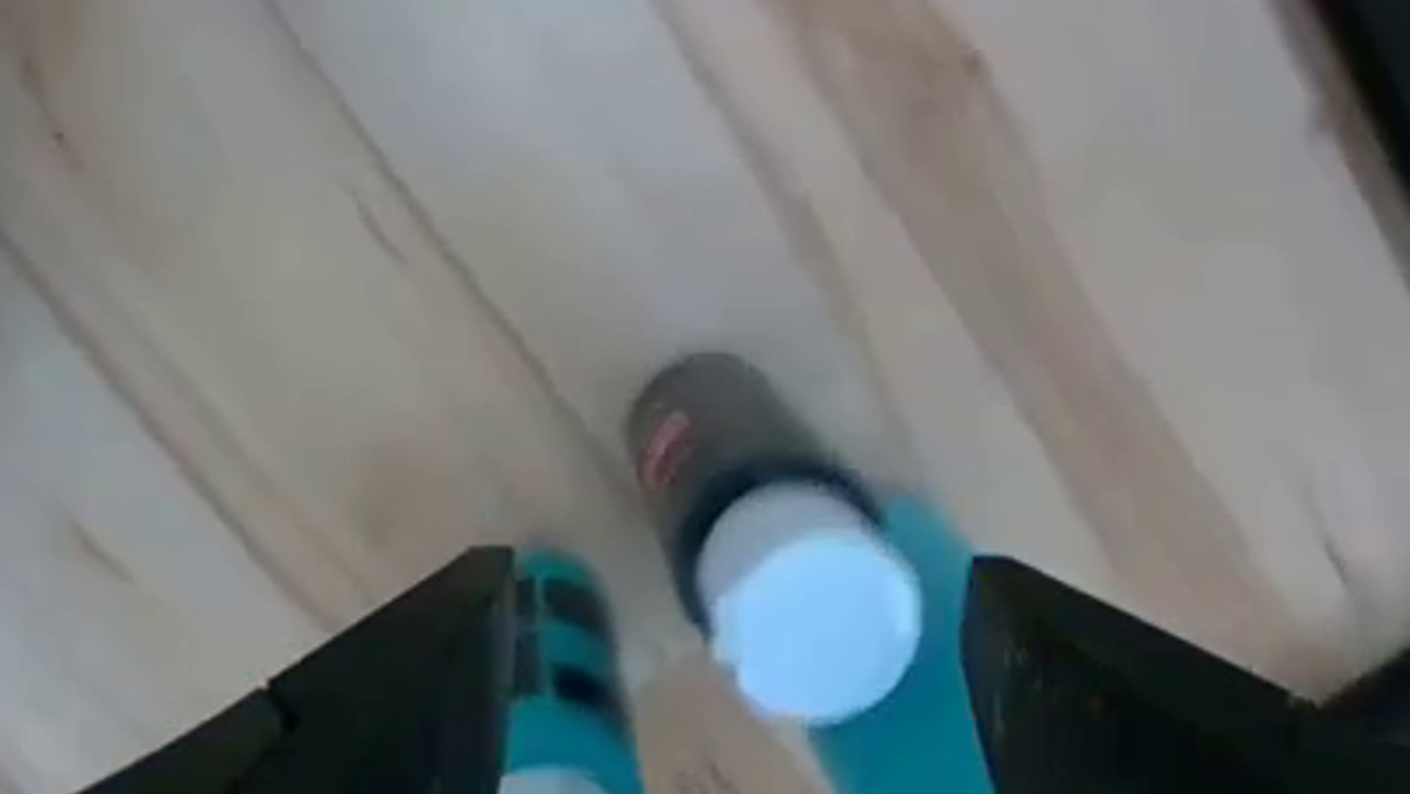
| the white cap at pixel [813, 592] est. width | 32mm |
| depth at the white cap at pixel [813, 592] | 145mm |
